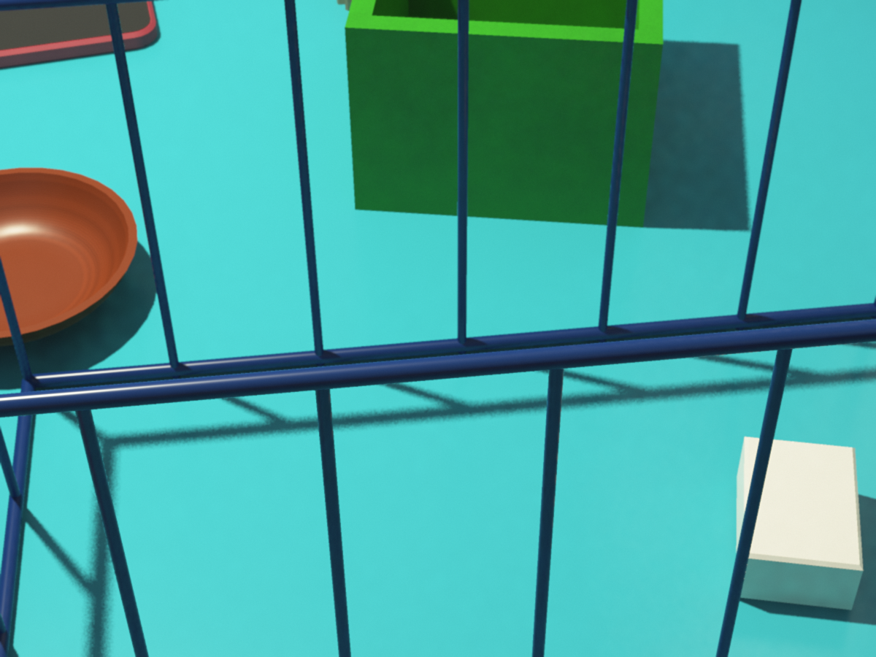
Q: Give the 3D distance separating the block seen at (x=803, y=525) and the bin seen at (x=513, y=107). Use cm.
A: 17.9
Q: Give the 3D distance separating the spot at pixel (x=0, y=223) and the spot at pixel (x=599, y=196). Use cm.
A: 21.4
Q: Give the 3D distance separating the spot at pixel (x=761, y=420) and the spot at pixel (x=479, y=344). Use cm.
A: 9.4
Q: Give the 3D distance separating the spot at pixel (x=162, y=25) and the spot at pixel (x=57, y=214). Use cm.
A: 13.8
Q: How far does the bin seen at (x=513, y=107) lie from the point of view of this shot? Use cm.
A: 53.0
